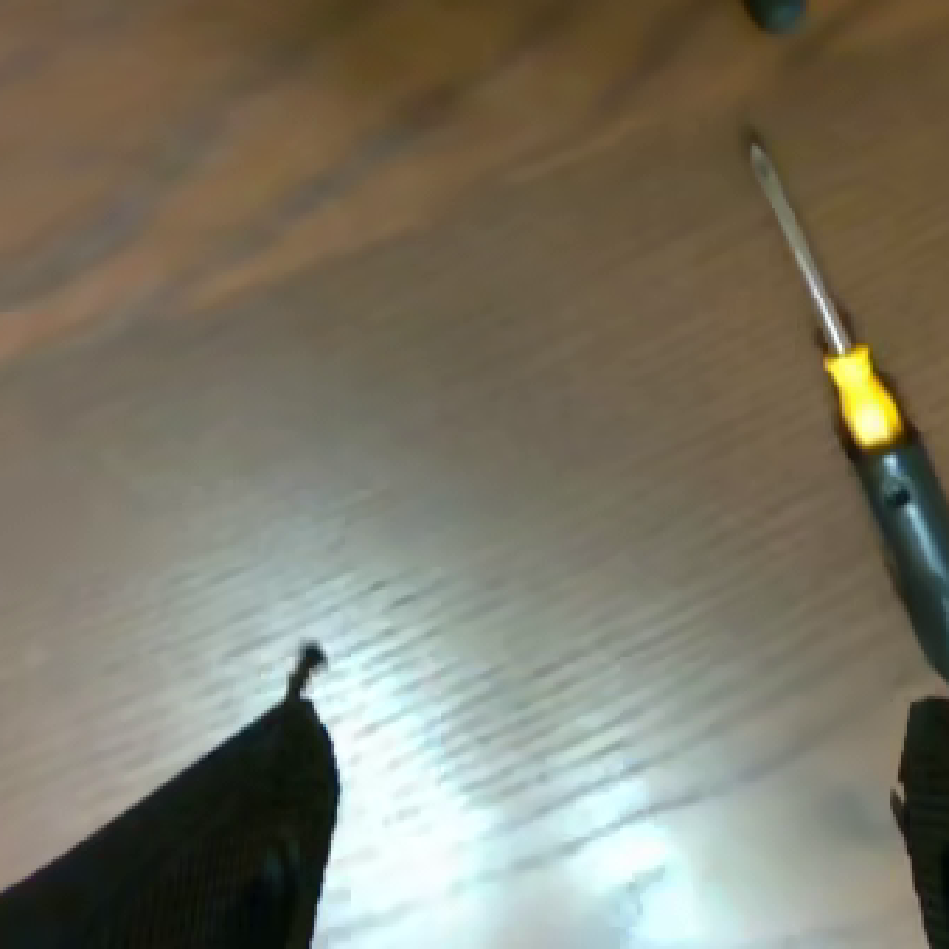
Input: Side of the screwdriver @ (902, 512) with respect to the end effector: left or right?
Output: Right
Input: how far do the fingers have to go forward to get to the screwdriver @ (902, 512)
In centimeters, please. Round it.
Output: 11cm
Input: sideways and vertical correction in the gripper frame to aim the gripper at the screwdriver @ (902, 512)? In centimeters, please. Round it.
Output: Right 7cm; down 3cm
